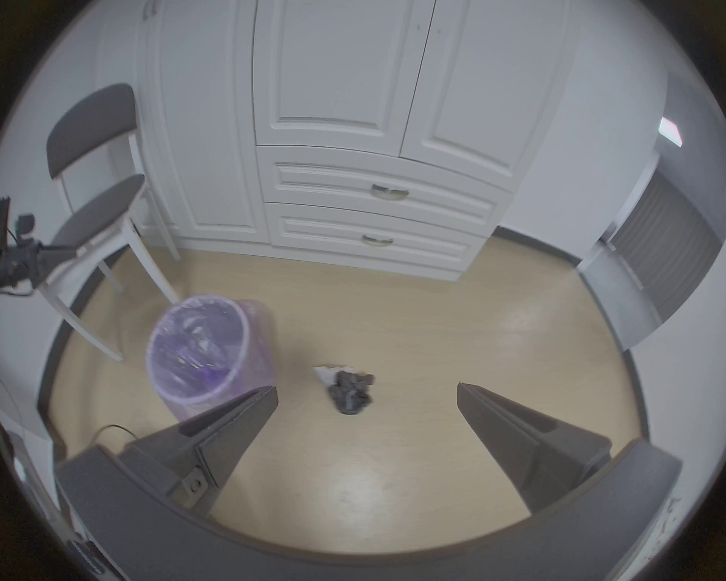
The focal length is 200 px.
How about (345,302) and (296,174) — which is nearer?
(296,174)

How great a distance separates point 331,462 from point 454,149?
0.859 metres

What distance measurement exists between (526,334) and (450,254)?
0.538m

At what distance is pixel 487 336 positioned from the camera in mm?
694

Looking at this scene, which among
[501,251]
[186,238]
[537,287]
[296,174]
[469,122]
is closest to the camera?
[469,122]

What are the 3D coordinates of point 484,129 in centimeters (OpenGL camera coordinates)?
(31.5, 42.1, -36.7)

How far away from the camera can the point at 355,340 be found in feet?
1.990

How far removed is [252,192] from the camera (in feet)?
1.768

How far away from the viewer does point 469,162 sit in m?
0.443

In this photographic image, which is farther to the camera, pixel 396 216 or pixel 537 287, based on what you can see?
pixel 537 287

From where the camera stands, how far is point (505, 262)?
1.057 m

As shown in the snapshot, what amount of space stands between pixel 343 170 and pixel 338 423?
679 mm

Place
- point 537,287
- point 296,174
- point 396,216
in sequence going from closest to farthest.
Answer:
point 296,174, point 396,216, point 537,287

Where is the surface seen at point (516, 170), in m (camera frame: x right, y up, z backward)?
(0.455, 0.359, -0.431)

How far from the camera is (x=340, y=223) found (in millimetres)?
633

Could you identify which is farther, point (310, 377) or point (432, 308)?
point (432, 308)

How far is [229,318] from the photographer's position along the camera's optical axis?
35.8 cm

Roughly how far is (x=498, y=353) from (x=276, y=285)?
2.906ft

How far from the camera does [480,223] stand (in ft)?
1.936

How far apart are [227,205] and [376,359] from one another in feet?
2.379

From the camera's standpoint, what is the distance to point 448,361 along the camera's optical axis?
604 millimetres

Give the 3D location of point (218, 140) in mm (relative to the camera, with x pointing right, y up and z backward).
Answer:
(-419, 438, -396)

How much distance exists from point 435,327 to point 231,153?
87.8 cm
